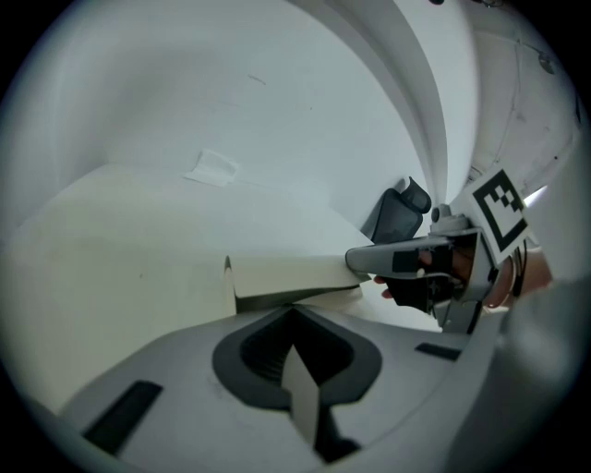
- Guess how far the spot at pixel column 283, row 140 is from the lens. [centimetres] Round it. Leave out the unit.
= 32
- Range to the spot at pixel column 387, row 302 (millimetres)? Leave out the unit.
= 205
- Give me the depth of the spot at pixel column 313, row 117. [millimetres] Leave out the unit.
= 297
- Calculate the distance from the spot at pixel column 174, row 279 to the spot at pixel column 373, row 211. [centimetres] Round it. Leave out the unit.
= 83
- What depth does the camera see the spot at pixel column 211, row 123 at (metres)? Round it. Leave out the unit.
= 0.22
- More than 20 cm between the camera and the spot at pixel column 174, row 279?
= no
